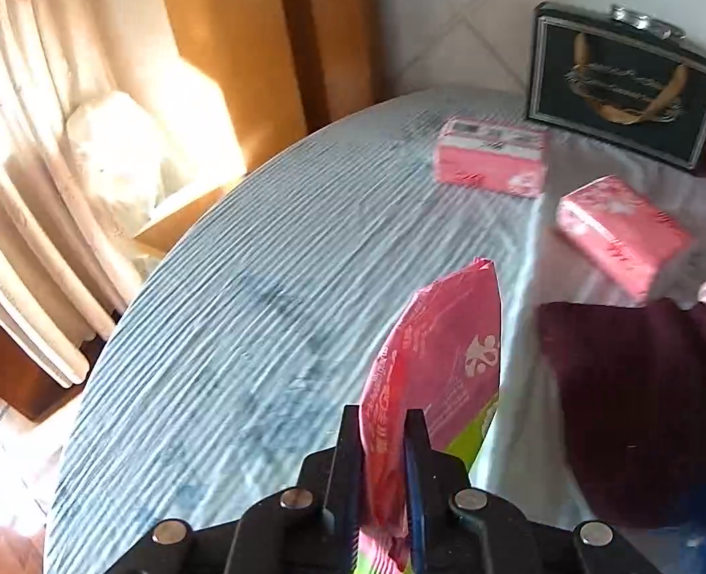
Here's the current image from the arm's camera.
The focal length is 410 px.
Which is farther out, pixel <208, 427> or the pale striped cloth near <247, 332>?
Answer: The pale striped cloth near <247, 332>.
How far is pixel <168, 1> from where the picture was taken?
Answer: 45.9 cm.
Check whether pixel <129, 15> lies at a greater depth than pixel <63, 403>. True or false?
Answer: False.
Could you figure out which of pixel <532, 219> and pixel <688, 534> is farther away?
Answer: Pixel <532, 219>.
